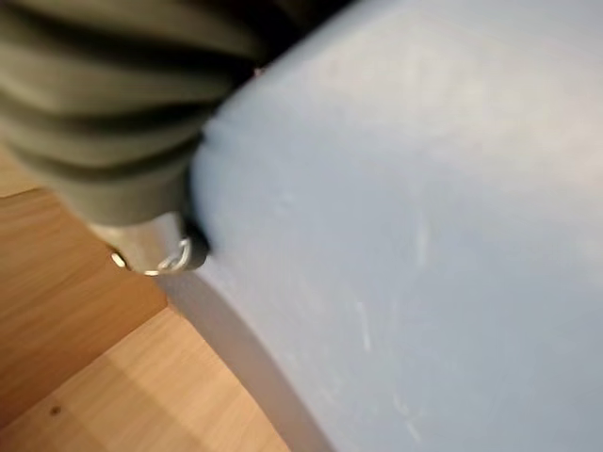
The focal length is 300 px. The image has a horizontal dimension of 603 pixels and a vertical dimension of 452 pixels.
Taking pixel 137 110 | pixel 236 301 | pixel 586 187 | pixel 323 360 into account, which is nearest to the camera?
pixel 586 187

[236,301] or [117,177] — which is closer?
[117,177]

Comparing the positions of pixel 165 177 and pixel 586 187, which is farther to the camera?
pixel 165 177

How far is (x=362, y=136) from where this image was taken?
0.05m

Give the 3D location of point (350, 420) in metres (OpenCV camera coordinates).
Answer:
(0.020, 0.056, 0.094)

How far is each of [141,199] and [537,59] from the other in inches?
3.10

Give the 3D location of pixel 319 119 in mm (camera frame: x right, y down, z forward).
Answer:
(6, -21, 51)

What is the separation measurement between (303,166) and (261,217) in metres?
0.02

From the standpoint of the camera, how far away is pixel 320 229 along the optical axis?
62 mm

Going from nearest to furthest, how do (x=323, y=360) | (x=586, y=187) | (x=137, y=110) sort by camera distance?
(x=586, y=187) → (x=137, y=110) → (x=323, y=360)

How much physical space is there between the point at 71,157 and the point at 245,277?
0.183 ft

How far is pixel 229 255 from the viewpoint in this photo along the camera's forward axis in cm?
9.9

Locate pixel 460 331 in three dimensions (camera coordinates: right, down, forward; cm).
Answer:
(3.0, 1.6, 5.2)

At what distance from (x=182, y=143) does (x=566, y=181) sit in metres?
0.07

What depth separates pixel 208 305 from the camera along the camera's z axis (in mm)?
131

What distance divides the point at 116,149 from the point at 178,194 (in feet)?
0.07

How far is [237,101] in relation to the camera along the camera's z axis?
6.1 centimetres

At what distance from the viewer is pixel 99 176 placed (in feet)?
0.22

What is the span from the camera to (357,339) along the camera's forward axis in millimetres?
72

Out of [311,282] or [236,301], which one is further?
[236,301]

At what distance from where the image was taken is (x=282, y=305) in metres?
0.09

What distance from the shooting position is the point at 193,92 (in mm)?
59
